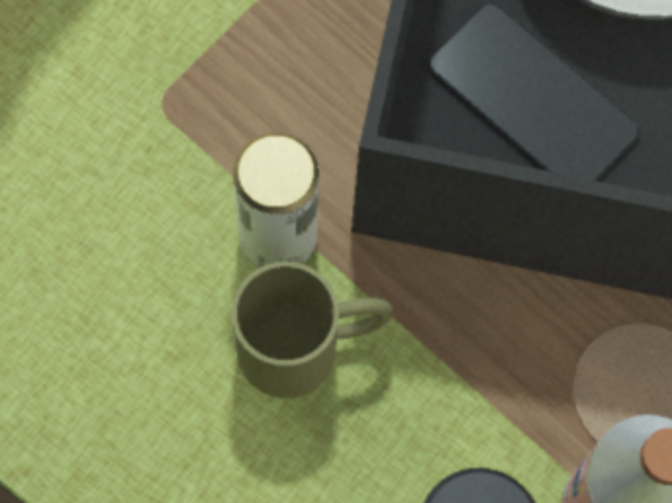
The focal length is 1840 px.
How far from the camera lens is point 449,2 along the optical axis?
51.06 inches

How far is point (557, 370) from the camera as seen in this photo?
1.224 m

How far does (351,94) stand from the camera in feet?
4.194

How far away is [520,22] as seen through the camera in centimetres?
129.4
